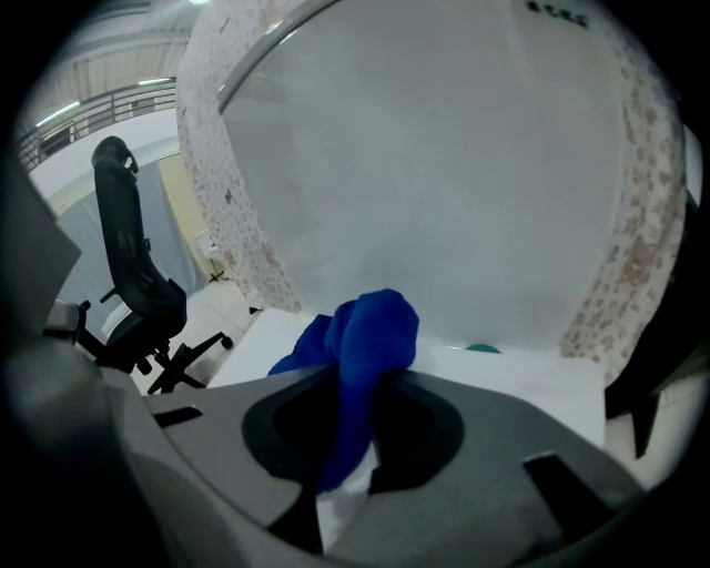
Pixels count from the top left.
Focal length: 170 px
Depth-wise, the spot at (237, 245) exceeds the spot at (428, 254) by sixty-seven centimetres.
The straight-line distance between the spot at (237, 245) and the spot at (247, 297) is forty-six centimetres.
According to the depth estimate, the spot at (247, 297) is one hundred nine centimetres from the camera.
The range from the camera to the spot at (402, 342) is ten centimetres.
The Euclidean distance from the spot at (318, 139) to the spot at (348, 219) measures six centimetres.
